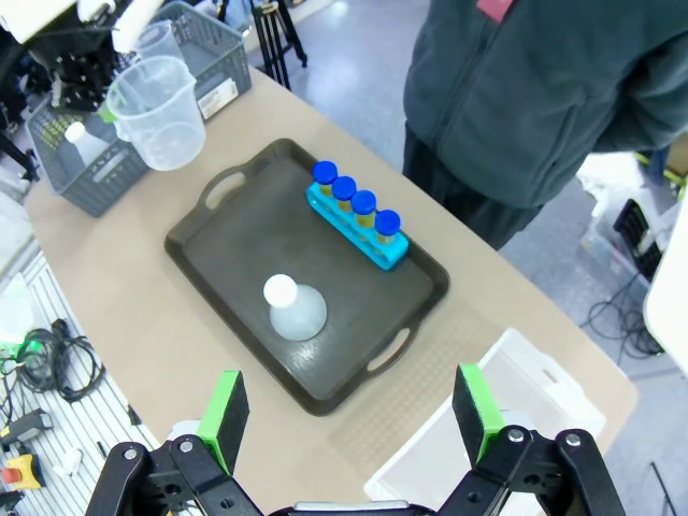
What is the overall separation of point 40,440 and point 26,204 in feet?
1.808

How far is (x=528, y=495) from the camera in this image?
463 millimetres

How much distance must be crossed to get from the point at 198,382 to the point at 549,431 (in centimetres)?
54.1

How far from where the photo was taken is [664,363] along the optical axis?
4.234 feet

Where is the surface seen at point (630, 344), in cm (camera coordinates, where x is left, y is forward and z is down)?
(-122.7, 133.7, 33.9)

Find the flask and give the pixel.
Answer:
[292,306]

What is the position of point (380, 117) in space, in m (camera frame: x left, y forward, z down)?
(-0.171, 1.795, -0.714)

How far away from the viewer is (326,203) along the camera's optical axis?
0.579 meters

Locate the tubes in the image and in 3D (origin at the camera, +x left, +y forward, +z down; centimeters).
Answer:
[355,210], at (-1.4, 51.3, -7.3)

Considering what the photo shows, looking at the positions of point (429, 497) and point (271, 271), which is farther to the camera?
point (271, 271)

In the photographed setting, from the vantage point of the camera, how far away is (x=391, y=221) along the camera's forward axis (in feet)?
1.628

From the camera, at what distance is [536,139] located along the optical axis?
488mm

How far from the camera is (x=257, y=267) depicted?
60.6cm

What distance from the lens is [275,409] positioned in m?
0.539

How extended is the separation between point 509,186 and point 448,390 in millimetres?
338

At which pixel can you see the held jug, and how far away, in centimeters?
(162, 113), 34.0 centimeters

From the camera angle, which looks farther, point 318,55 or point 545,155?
point 318,55

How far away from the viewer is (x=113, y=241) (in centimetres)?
64.2

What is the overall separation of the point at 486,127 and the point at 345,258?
29.5 centimetres

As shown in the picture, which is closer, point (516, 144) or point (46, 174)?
point (516, 144)
